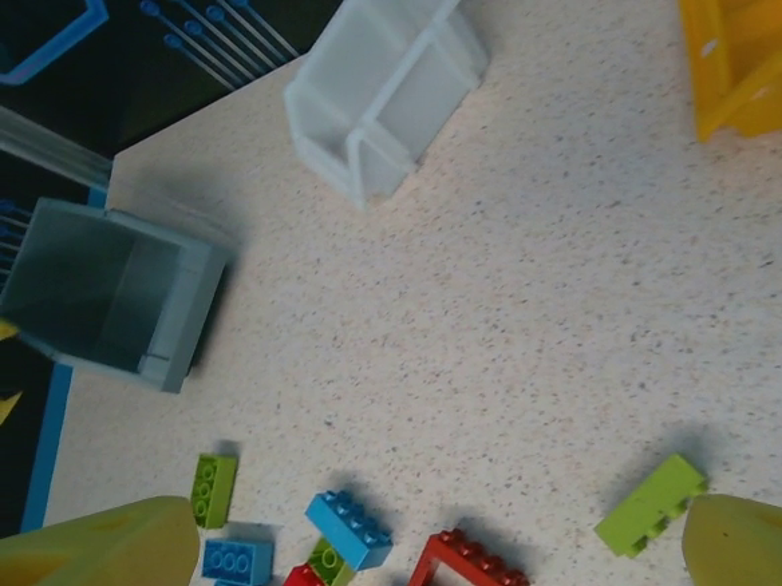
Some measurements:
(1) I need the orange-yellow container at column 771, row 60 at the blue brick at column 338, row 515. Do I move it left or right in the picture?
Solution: left
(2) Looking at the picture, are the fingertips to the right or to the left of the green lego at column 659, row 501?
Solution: left
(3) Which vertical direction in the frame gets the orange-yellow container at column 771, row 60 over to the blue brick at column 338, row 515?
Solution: down
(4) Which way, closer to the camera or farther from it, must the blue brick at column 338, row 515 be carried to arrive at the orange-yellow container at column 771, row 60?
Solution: closer
